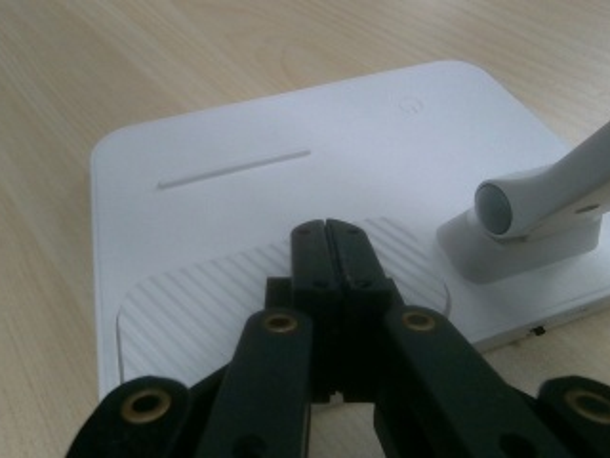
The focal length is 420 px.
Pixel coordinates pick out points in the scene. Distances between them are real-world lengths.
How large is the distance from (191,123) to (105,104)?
2.04 inches

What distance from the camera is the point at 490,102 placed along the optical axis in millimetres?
183

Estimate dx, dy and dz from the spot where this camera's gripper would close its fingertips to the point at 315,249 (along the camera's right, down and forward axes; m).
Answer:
(-0.002, -0.002, -0.017)

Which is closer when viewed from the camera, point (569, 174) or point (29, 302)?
point (569, 174)

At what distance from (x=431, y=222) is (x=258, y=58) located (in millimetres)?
134

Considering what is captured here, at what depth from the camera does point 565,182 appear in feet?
0.312

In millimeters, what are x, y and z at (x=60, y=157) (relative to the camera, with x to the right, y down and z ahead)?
(-105, -30, 172)

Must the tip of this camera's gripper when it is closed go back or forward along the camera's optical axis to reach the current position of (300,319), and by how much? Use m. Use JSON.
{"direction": "back", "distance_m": 0.040}

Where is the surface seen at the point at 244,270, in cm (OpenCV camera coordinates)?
(-1.6, 1.1, 10.7)

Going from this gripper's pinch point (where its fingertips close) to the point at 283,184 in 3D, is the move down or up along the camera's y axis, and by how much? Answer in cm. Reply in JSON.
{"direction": "up", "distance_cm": 2.3}

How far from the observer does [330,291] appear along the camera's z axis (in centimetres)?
8.0

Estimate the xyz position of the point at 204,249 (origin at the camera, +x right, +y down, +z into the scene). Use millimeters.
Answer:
(-31, 6, 126)

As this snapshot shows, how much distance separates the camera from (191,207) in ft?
0.464

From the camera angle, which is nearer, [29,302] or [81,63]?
[29,302]

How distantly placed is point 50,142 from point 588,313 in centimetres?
21.7

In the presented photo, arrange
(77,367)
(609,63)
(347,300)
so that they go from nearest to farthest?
(347,300) → (77,367) → (609,63)

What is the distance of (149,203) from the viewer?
0.149m

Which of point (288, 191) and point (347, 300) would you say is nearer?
point (347, 300)

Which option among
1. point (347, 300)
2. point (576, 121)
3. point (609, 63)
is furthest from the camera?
point (609, 63)

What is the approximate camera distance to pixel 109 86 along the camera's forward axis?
0.199 metres

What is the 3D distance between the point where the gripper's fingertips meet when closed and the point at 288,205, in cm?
3.4

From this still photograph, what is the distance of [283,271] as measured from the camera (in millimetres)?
106

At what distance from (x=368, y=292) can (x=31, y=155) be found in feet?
0.542

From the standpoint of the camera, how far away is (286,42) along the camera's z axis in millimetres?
222

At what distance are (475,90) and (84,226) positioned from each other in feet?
0.570

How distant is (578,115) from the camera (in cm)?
19.3
